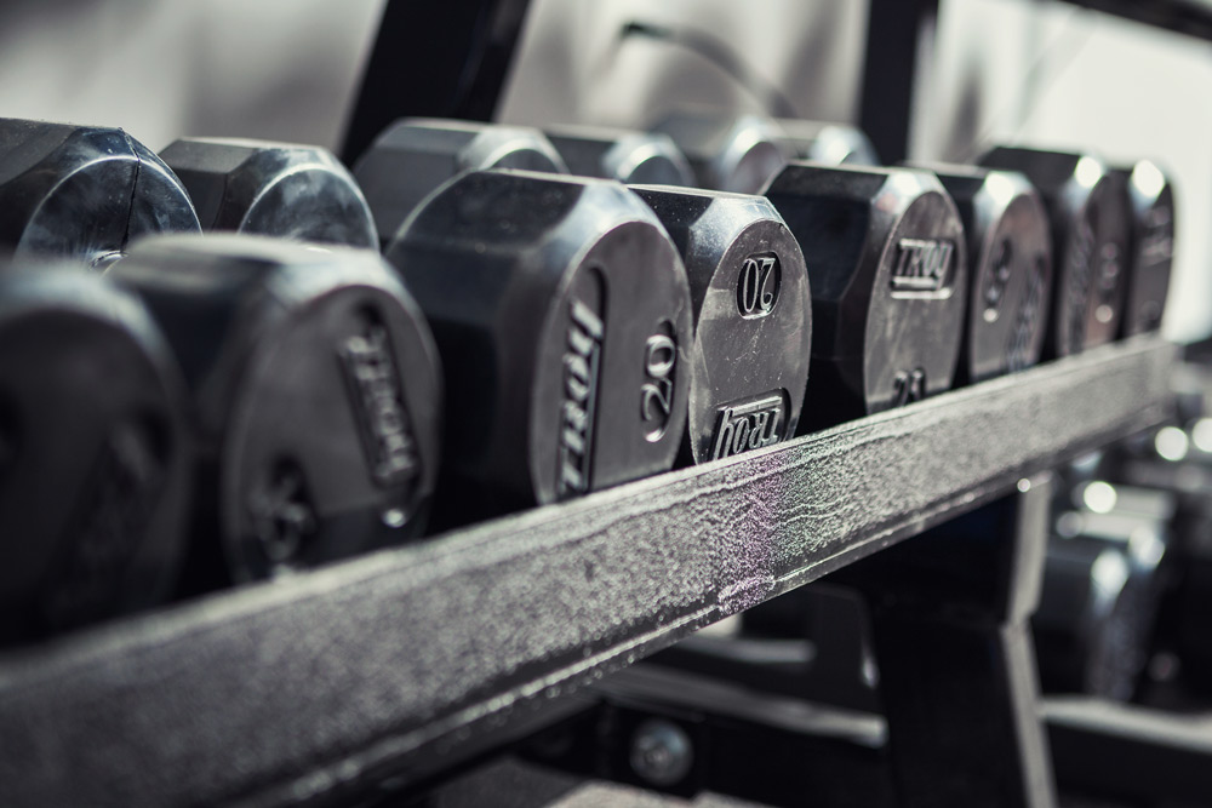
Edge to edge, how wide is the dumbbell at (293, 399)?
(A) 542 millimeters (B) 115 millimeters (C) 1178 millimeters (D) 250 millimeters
B
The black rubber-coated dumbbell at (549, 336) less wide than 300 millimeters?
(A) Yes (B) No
A
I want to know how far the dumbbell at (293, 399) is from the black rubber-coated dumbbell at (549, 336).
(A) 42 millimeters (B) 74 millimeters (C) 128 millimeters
C
